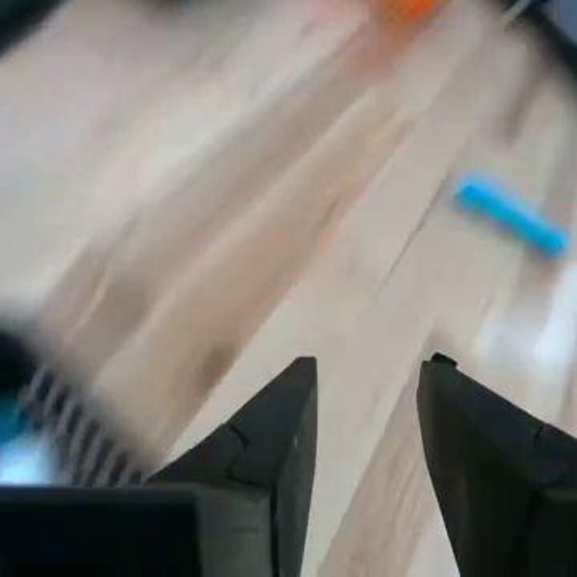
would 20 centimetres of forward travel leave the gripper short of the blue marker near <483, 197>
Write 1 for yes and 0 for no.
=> 1
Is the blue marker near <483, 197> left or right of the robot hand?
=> The blue marker near <483, 197>? right.
